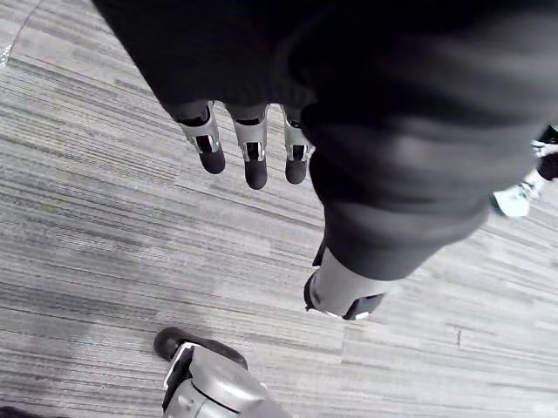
Q1. Please tell me the depth of point (168, 279) as seen from the camera. Measure in centimeters. No need to be exact. Digits only.
A1. 51

Q2. How much distance separates the camera from point (107, 342) in centimeters? No need to be exact. Digits only.
A2. 47

Q3. Which has the larger distance to the camera, point (92, 79) or point (163, 73)?
A3. point (92, 79)

Q4. Report the point-to-point distance between point (92, 79) and point (107, 342). Measure in centimeters. No need to be exact. Digits only.
A4. 50

Q5. Camera-to-point (149, 404) range in centimeters? No need to be exact. Digits only.
A5. 48

Q6. Tell me the distance between point (92, 364) and point (163, 73). Measure in centimeters. No need to be exact. Digits only.
A6. 57

Q7. What is the depth value of point (92, 364) in centimeters? No need to be exact. Digits only.
A7. 46

